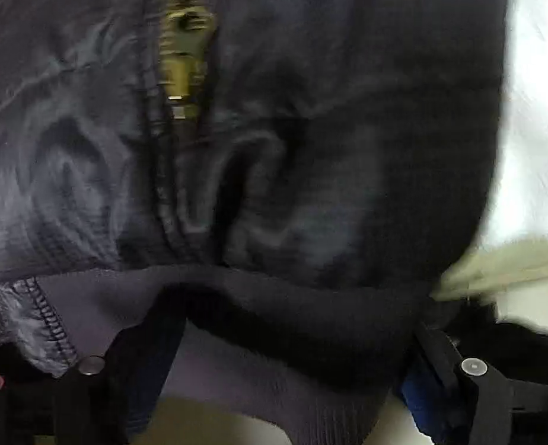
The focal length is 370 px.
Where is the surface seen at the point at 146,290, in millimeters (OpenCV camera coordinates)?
(-40, 22, 108)

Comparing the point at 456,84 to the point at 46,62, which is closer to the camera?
the point at 456,84

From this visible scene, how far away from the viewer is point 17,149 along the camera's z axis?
98 millimetres

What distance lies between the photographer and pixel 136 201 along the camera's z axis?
7.9cm

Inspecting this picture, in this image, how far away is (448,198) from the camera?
0.066 meters

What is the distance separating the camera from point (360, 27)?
6.7 centimetres

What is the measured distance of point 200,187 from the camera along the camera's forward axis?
0.246ft

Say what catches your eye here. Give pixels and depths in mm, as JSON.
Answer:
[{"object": "ribbed hem", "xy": [271, 390], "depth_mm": 104}]

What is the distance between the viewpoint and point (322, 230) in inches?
2.67

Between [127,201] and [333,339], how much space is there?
0.198ft

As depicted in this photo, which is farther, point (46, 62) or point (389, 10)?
point (46, 62)

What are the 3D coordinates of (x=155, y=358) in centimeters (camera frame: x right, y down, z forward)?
(-3.0, 3.5, 8.4)

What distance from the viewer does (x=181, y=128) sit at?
3.15 inches

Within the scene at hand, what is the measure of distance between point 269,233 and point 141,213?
30 millimetres

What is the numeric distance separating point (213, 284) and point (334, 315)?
0.112 ft

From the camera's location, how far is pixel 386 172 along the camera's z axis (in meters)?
0.065

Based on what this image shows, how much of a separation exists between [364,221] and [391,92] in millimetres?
27
